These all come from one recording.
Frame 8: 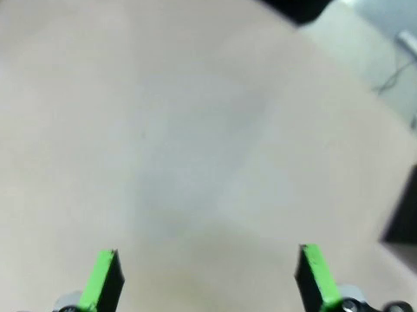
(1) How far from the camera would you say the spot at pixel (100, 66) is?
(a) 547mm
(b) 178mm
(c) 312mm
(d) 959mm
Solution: c
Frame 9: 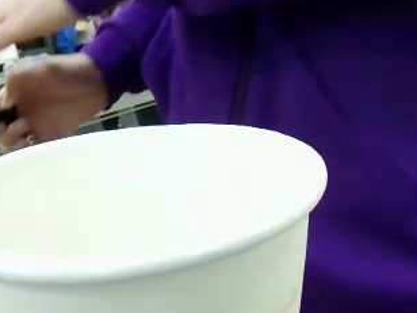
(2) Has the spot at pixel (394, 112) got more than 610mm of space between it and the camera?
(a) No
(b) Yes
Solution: a
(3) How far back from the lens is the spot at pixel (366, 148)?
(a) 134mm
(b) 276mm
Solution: b
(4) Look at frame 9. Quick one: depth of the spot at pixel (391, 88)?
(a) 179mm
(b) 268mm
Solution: b
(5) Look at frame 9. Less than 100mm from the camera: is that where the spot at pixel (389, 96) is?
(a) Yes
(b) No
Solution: b
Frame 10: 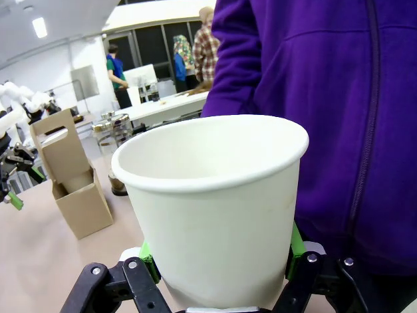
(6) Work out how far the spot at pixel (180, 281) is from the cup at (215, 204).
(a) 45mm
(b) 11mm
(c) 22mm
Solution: a
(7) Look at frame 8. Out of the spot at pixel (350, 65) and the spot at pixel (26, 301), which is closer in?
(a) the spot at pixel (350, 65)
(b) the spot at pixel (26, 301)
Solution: b
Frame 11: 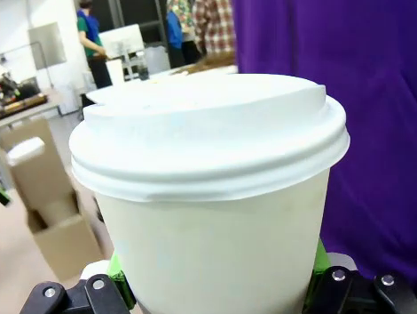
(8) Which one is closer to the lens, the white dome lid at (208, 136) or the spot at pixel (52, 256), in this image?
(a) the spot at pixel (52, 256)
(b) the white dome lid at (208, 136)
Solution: b
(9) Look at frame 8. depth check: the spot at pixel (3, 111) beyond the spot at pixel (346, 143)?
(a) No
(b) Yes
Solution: a
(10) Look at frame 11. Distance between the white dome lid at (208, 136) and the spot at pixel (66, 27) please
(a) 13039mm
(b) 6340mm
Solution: b
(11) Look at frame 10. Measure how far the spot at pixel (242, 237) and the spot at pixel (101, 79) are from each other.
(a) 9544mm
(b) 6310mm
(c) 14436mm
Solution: b
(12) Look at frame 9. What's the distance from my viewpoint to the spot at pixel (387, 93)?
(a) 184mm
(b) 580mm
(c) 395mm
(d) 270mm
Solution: d
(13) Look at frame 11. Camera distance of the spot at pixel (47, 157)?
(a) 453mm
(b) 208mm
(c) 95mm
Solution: a
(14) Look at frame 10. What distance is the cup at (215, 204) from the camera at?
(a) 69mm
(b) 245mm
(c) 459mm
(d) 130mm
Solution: a
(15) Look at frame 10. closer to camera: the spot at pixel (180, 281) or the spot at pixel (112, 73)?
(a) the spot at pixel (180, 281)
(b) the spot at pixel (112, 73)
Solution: a
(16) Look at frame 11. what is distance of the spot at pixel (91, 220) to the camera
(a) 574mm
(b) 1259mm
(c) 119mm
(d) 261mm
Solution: a
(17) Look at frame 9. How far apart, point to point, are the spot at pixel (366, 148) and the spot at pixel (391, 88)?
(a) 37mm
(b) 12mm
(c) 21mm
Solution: a
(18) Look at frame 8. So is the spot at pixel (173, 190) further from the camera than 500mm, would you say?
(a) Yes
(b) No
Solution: b
